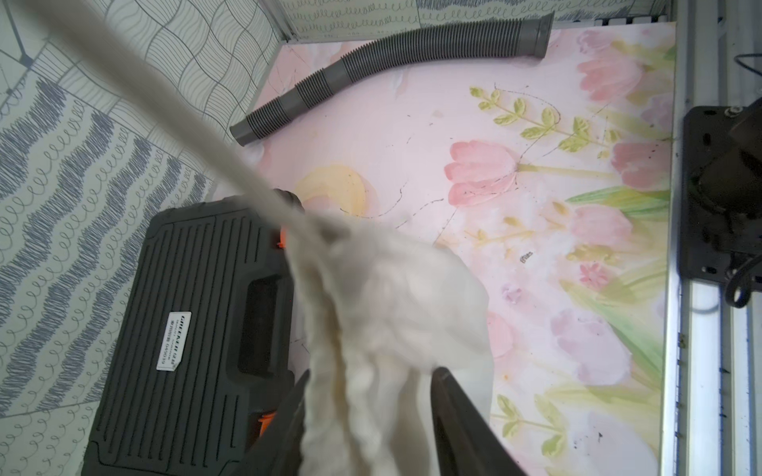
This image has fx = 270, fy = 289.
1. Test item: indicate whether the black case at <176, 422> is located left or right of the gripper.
Pretty sure it's left.
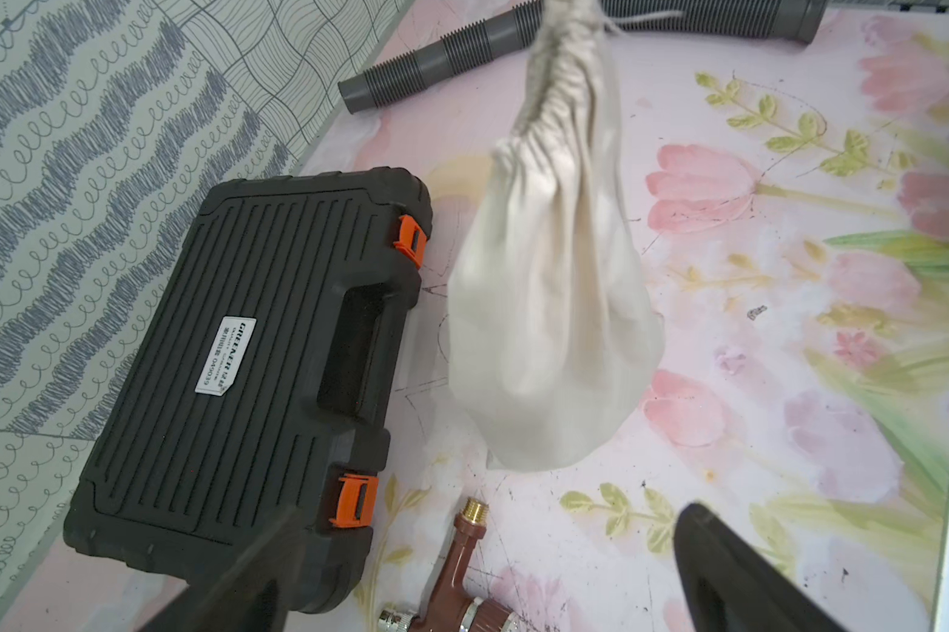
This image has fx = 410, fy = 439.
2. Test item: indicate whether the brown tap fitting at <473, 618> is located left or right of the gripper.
Pretty sure it's left.
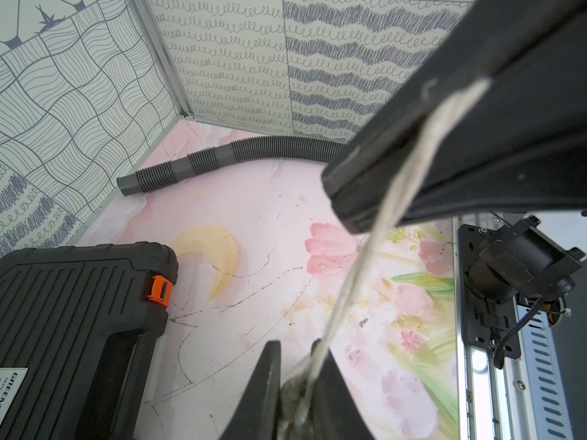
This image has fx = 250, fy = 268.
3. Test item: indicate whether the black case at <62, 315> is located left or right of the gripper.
Pretty sure it's left.
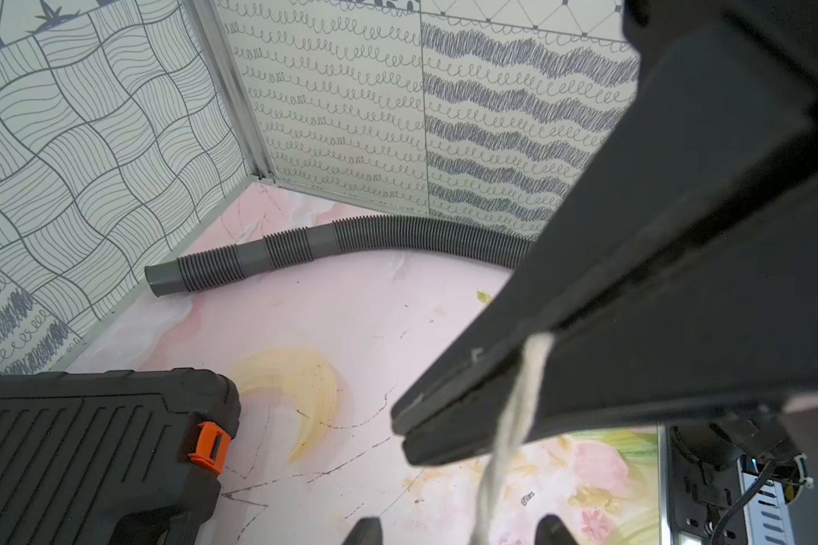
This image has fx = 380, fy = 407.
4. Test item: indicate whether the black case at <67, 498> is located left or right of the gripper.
Pretty sure it's left.
